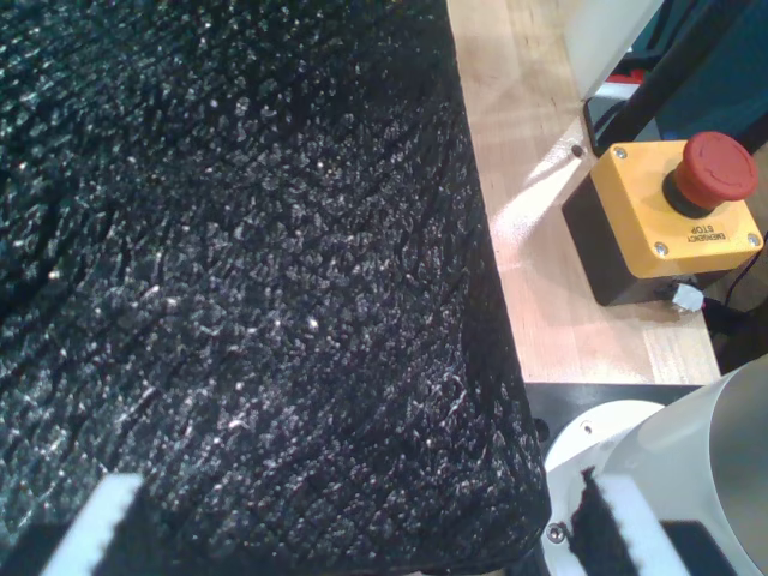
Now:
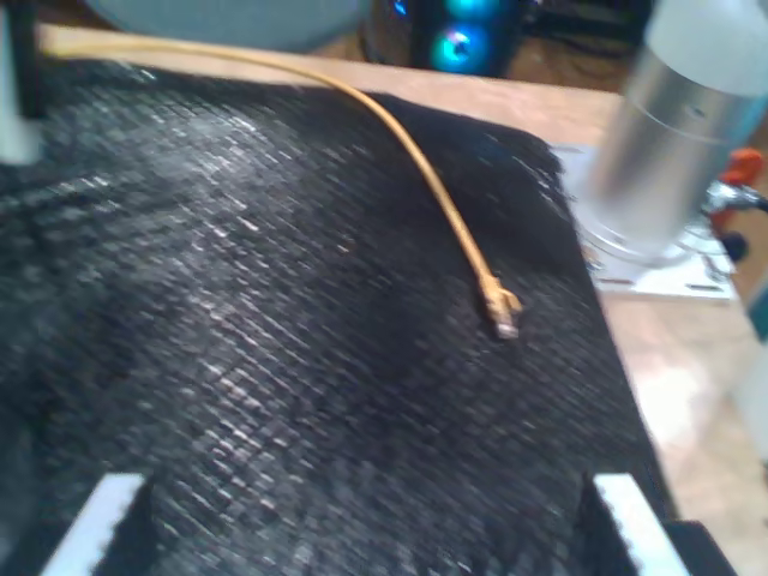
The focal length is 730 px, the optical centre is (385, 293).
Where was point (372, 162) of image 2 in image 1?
out of view
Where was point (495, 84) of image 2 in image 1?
out of view
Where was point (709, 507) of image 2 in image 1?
[518, 134]
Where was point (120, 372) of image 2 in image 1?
out of view
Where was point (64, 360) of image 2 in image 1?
out of view
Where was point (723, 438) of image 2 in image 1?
[546, 76]
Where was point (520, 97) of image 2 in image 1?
out of view
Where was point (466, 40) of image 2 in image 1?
out of view
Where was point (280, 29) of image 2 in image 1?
out of view
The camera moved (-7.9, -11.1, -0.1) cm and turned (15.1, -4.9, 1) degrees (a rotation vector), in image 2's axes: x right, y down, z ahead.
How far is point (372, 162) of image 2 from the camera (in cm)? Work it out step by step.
Match in image 1: out of view, so can't triangulate
Depth by eye ≈ 51.1 cm
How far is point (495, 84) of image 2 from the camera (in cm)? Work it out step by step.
Match in image 1: out of view, so can't triangulate
Depth by eye ≈ 74.6 cm
